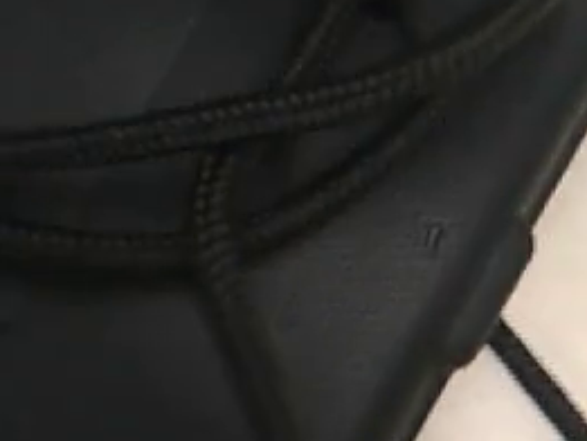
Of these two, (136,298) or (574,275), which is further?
(574,275)

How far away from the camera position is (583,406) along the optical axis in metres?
0.239

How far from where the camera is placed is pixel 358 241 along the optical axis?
0.186 m

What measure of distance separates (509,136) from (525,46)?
1.6 centimetres

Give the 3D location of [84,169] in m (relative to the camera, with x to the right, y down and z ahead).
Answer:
(-0.035, -0.008, 0.188)

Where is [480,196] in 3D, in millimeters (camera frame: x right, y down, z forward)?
(32, -4, 189)

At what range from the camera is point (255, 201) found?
0.187 m

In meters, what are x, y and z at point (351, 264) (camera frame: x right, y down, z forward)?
(0.010, 0.007, 0.186)

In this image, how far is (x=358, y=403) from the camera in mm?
181

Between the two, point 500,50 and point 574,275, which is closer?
point 500,50

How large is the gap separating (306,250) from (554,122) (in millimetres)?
49

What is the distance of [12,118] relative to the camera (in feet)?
0.626

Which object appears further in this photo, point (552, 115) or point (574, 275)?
point (574, 275)

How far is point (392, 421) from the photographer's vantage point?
0.597 feet

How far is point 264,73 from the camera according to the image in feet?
0.633

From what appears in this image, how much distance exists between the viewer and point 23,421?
0.179 meters

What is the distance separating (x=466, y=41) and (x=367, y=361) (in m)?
0.055

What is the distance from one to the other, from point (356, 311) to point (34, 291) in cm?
5.3

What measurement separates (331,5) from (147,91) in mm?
35

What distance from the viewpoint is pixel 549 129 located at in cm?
19.3

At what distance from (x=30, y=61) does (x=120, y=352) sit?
5.2 centimetres
